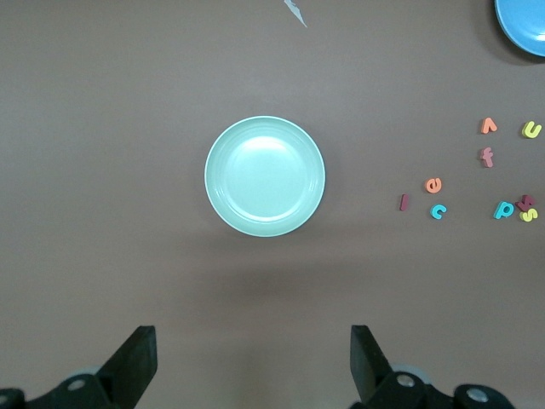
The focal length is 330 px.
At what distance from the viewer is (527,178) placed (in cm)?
55.9

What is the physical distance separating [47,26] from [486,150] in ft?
2.45

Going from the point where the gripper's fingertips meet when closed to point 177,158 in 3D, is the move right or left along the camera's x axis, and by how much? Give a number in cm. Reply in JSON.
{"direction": "left", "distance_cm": 15.5}

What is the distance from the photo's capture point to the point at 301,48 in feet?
1.74

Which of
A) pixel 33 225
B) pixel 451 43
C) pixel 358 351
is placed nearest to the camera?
pixel 358 351

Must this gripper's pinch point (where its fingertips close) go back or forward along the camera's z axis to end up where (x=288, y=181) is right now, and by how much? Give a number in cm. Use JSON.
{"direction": "forward", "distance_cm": 39.2}

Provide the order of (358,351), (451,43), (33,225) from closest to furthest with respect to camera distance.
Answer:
(358,351) < (451,43) < (33,225)

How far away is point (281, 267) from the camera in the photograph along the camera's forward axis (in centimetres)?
58.8

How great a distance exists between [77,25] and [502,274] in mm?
838

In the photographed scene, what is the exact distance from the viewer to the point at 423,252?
1.907 ft

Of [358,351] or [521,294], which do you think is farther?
[521,294]

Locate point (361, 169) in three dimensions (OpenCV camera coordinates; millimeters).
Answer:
(147, -65, 560)

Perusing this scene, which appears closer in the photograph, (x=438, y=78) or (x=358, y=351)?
(x=358, y=351)

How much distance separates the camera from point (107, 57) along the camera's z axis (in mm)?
535

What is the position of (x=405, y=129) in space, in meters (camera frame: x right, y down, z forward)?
(0.218, -0.131, 0.549)

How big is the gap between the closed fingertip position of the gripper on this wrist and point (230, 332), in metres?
0.48

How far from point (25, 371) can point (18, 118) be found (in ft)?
1.54

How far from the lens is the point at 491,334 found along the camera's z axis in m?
0.60

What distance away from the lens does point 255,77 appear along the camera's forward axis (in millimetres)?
538

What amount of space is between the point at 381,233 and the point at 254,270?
23.3cm

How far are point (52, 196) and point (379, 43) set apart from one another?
61.0 centimetres

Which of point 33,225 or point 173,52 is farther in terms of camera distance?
point 33,225

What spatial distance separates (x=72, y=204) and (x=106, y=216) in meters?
0.06

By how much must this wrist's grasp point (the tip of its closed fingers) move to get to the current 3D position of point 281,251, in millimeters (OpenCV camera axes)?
(21, 14, 419)

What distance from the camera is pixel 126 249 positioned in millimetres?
586

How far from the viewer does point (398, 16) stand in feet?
1.71

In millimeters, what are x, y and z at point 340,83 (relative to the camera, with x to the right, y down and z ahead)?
(106, -205, 538)
